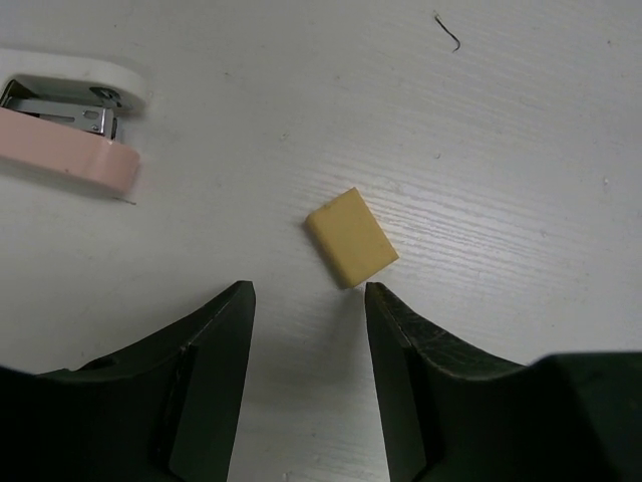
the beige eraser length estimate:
1.3 inches.
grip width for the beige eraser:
0.9 inches.
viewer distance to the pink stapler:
5.6 inches.
